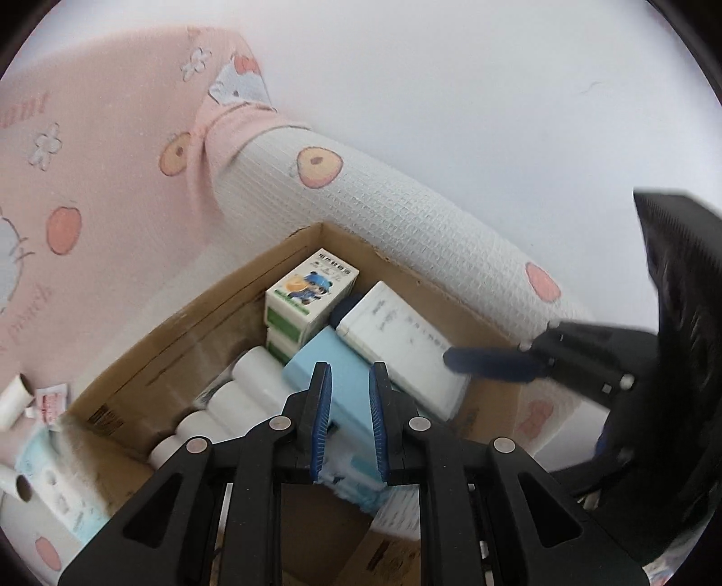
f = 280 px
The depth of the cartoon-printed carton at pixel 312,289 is 9in.
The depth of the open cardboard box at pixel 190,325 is 7in.
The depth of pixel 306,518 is 9in.
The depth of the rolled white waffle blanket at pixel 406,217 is 10in.
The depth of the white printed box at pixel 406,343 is 10in.
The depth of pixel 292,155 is 11in.
